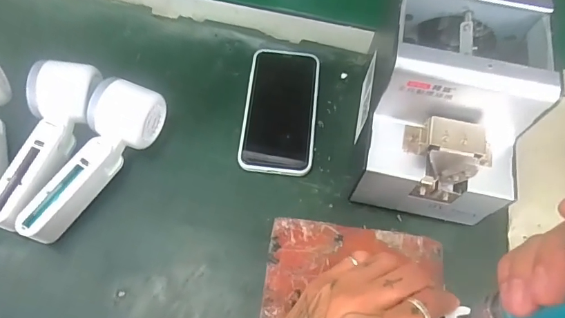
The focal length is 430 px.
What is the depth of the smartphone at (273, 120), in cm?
45.1
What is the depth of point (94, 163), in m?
0.364
